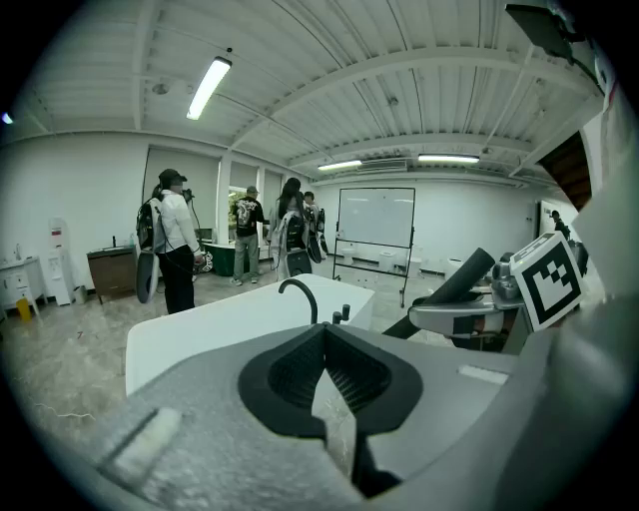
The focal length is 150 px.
The actual distance between the point at (416,249) and the point at (299,149) is close to 12 feet.
The actual distance between the point at (248,277) and the point at (424,193) is close to 15 feet.
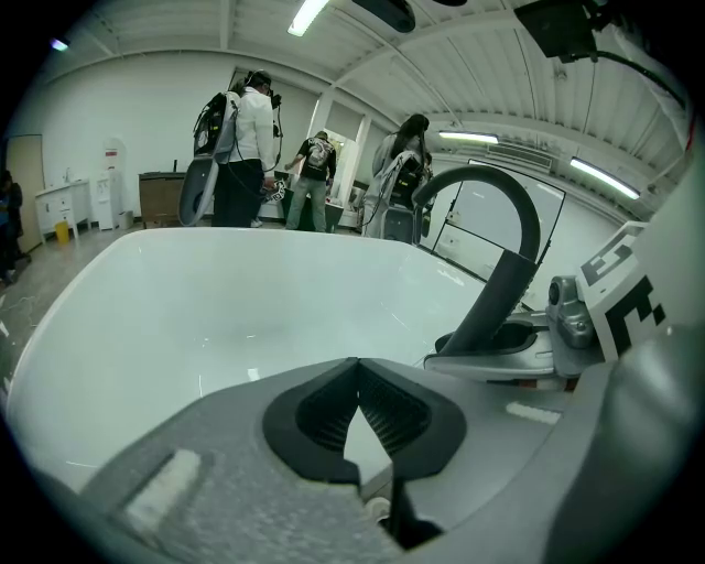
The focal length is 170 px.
The actual distance between the point at (464,267) and the point at (274,215) is close to 13 feet.
The actual distance between the point at (281,358) and the point at (245,282) is close to 1 foot.
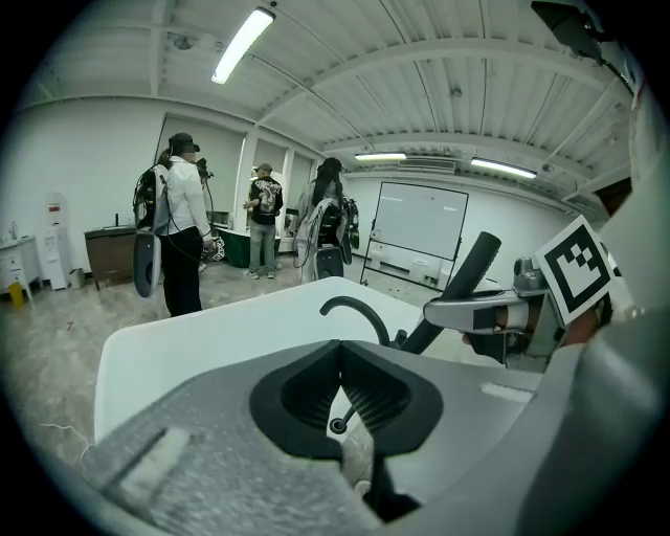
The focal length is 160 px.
The actual distance between the point at (289,235) and the point at (197,219) is close to 10 feet.
The actual distance between the point at (389,141) and the point at (308,159) is close to 7 feet.
